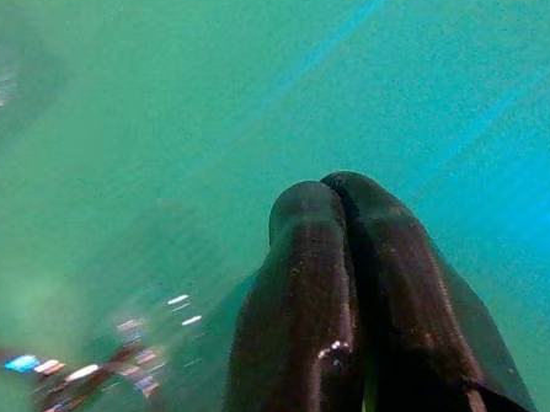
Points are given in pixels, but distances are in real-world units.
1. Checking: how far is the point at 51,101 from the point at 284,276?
3.9 in
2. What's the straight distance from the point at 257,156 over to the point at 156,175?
1.0 in
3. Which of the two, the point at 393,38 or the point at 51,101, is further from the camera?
the point at 51,101
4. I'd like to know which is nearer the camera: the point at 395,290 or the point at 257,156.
the point at 395,290
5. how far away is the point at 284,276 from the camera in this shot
2.6 in
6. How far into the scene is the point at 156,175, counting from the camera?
4.7 in
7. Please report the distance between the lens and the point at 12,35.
5.7 in
